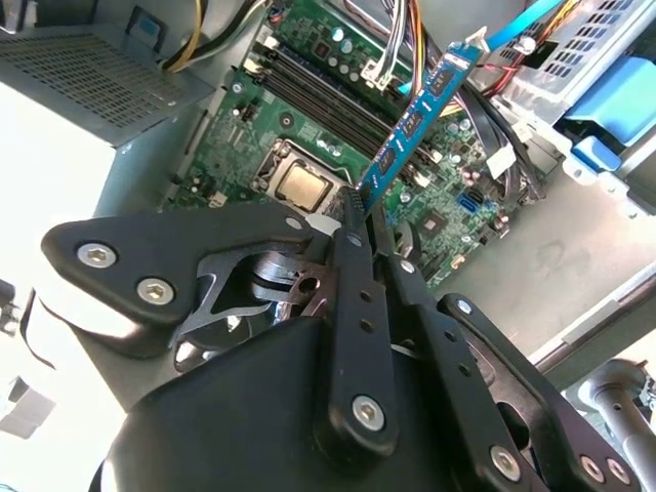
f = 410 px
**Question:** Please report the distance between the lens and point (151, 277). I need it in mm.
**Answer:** It's 77 millimetres away.

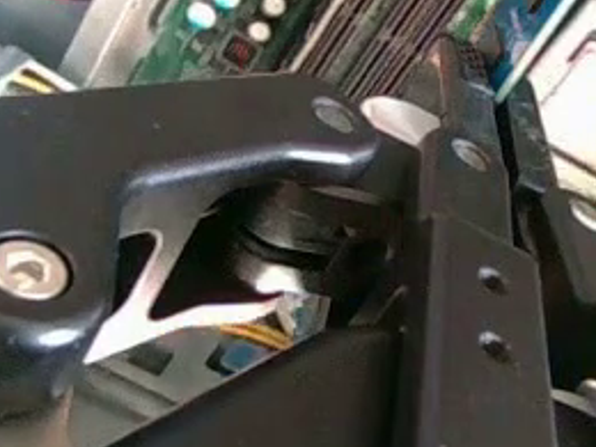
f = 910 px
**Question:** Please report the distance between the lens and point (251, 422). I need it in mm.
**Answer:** It's 77 millimetres away.

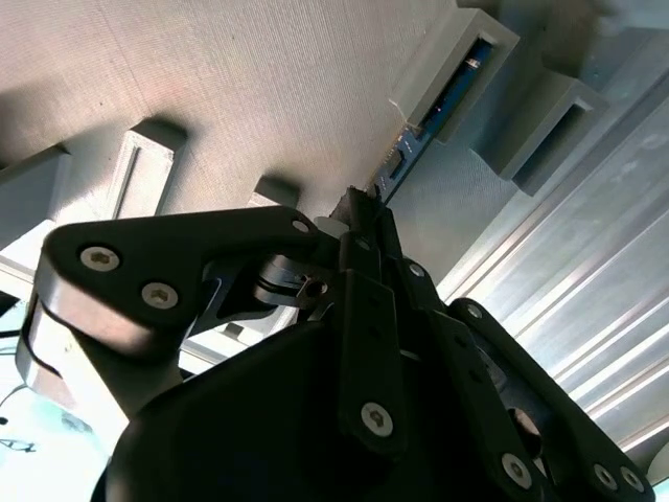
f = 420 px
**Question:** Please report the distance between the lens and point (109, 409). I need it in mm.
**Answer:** It's 68 millimetres away.

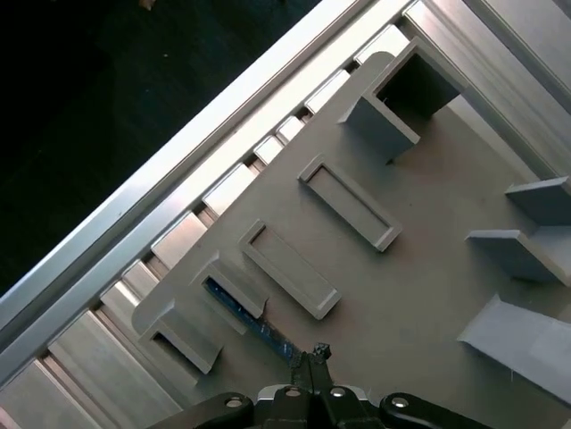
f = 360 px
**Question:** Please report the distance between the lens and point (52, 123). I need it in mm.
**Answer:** It's 994 millimetres away.

